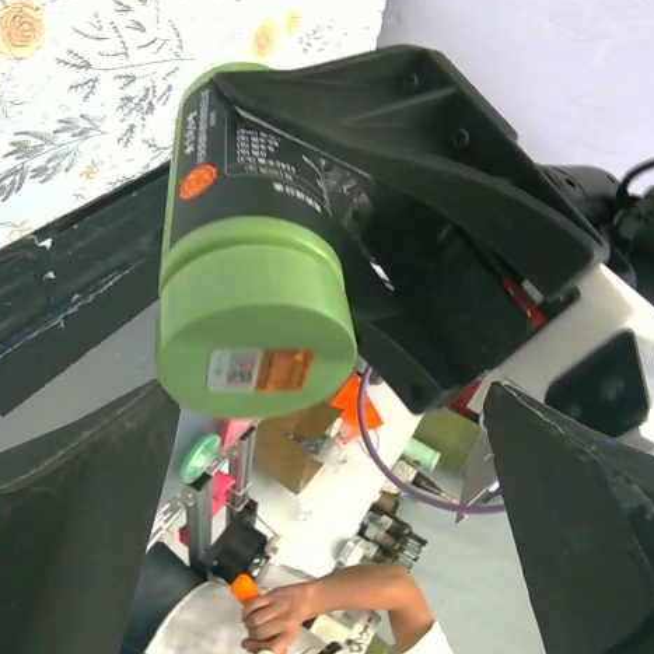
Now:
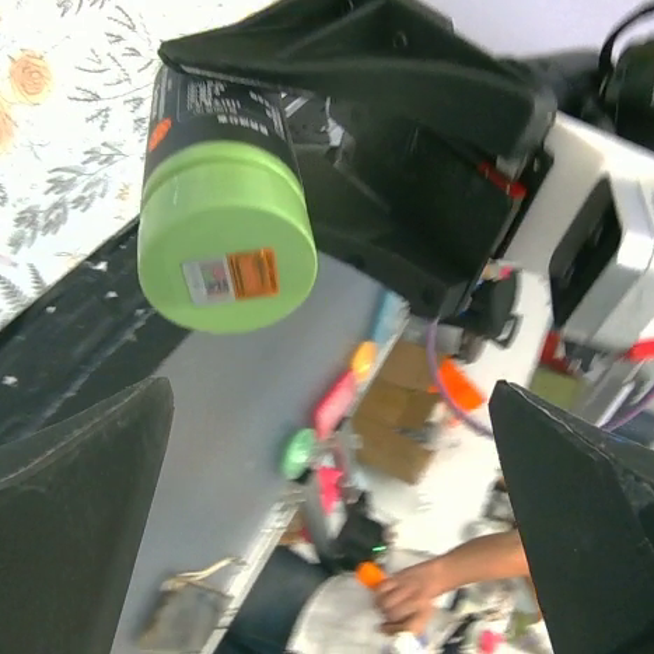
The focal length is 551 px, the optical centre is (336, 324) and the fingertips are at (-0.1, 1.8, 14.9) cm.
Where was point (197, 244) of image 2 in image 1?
[237, 335]
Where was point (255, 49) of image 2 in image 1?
[314, 106]
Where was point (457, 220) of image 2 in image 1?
[465, 324]
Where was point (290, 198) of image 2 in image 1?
[338, 295]
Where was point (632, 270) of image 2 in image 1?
[652, 443]
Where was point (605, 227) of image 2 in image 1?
[625, 388]
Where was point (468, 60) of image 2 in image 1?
[532, 187]
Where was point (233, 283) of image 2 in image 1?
[258, 375]
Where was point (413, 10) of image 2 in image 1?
[484, 113]
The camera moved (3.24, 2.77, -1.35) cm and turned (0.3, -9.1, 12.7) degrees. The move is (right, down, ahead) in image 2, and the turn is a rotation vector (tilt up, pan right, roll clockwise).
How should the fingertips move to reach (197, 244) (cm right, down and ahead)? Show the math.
Match in image 1: (237, 335)
Lens distortion: small
Corrected for the turn = (237, 335) rotated by (-0.3, 9.1, -12.7) degrees = (330, 349)
Disparity in x = 330 - 197 = 133 px
Pixels from centre = 330 - 336 = -6 px
Depth = (focal length * move right - pixels from centre * move ahead) / disparity = (551 * 3.24 - (-6) * (-1.35)) / 133 = (1785.24 - 8.1) / 133 = 1777.14 / 133 = 13.4 cm
Right of the camera = (x - centre x) * depth / focal length = (197 - 336) * 13.4 / 551 = -3.4 cm
Down from the camera = (y - centre y) * depth / focal length = (244 - 324) * 13.4 / 551 = -1.9 cm
From the fingertips = (right, down, depth) - fingertips = (-3.4, -1.9, 13.4) - (-0.1, 1.8, 14.9) = (-3.3, -3.7, -1.5) cm
Between the fingers? no
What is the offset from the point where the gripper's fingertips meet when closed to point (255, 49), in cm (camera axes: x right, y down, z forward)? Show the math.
Match in image 1: (314, 106)
Lens distortion: small
Corrected for the turn = (314, 106) rotated by (-0.3, 9.1, -12.7) degrees = (354, 110)
Disparity in x = 354 - 255 = 99 px
Pixels from centre = 354 - 336 = 18 px
Depth = (focal length * move right - pixels from centre * move ahead) / disparity = (551 * 3.24 - 18 * (-1.35)) / 99 = (1785.24 - (-24.3)) / 99 = 1809.54 / 99 = 18.3 cm
Right of the camera = (x - centre x) * depth / focal length = (255 - 336) * 18.3 / 551 = -2.7 cm
Down from the camera = (y - centre y) * depth / focal length = (49 - 324) * 18.3 / 551 = -9.1 cm
From the fingertips = (right, down, depth) - fingertips = (-2.7, -9.1, 18.3) - (-0.1, 1.8, 14.9) = (-2.6, -10.9, 3.4) cm
Between the fingers? no
